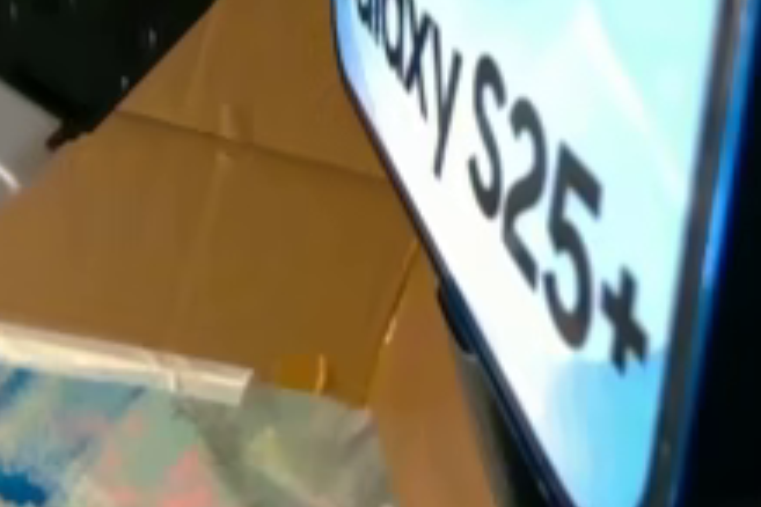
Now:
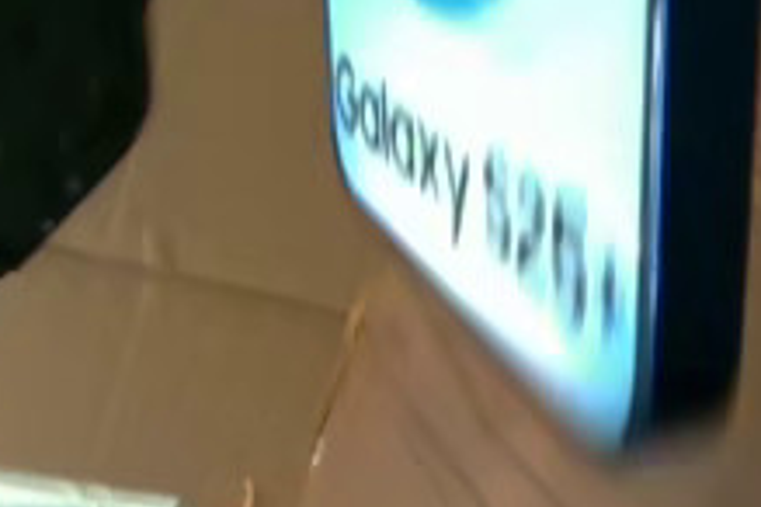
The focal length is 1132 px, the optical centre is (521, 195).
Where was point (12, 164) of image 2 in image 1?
out of view
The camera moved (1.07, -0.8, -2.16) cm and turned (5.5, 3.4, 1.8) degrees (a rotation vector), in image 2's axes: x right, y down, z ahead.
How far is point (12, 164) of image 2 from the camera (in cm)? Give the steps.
Same point in image 1: out of view, so can't triangulate
Depth by eye ≈ 23.3 cm
